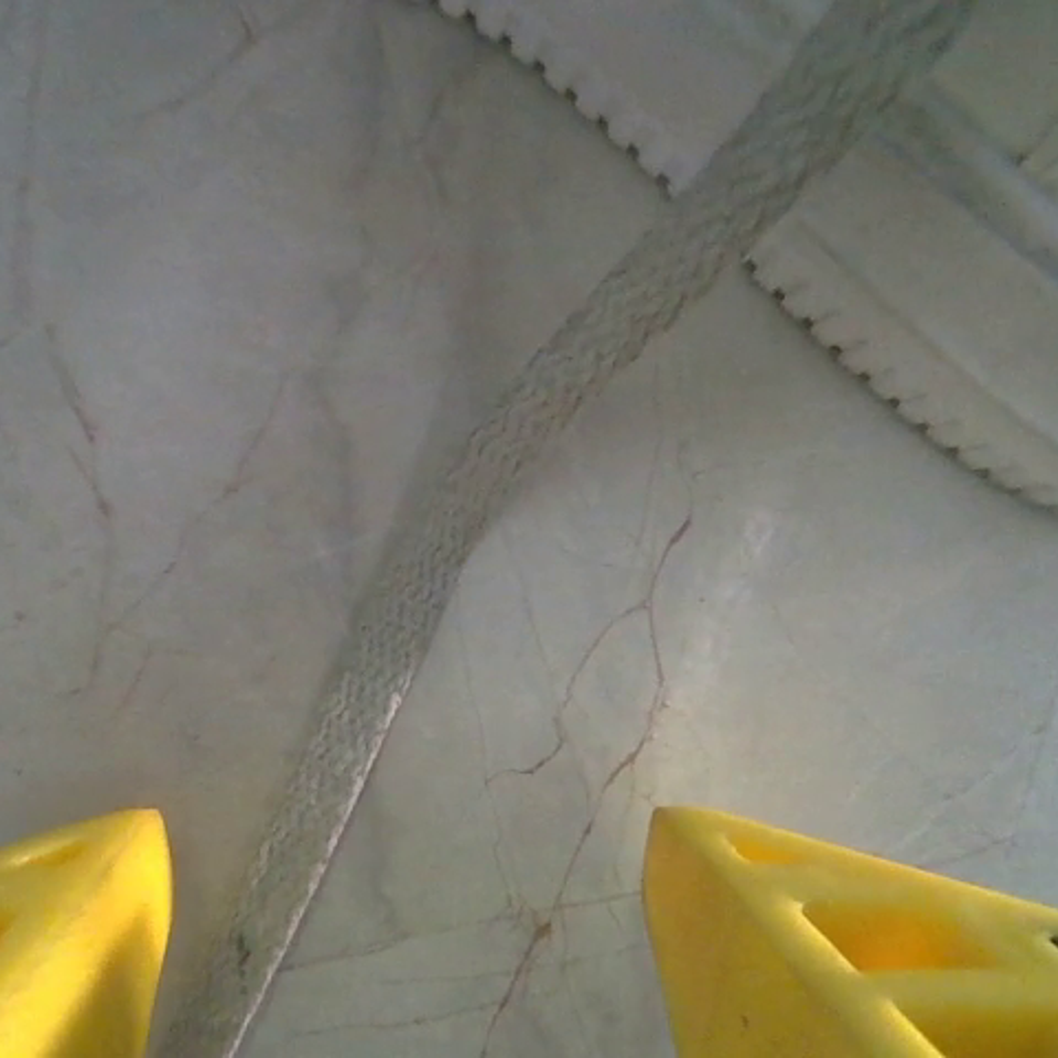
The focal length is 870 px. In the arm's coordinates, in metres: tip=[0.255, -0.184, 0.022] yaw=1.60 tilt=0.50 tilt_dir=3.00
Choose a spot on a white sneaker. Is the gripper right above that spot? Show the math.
White sneaker: at (951, 263)
Where the gripper would land: (403, 838)
Gap right in the image ~ 0.052 m
Gap up in the image ~ 0.060 m
Image right, in the arm's axes = (cos(yaw), sin(yaw)) = (cos(1.60), sin(1.60)) = (-0.029, 1.000)
Image up, in the arm's axes = (-sin(yaw), cos(yaw)) = (-1.000, -0.029)
Move = gap right * image right + gap up * image up = 0.052 * (-0.029, 1.000) + 0.060 * (-1.000, -0.029) = (-0.062, 0.050) m
New position = tip + move = (0.255, -0.184) + (-0.062, 0.050) = (0.193, -0.134) m
Distance to move = sqrt((-0.062)**2 + 0.050**2) = 0.080 m
Lined up (within 0.02 m)? 0.080 >= 0.02, so no
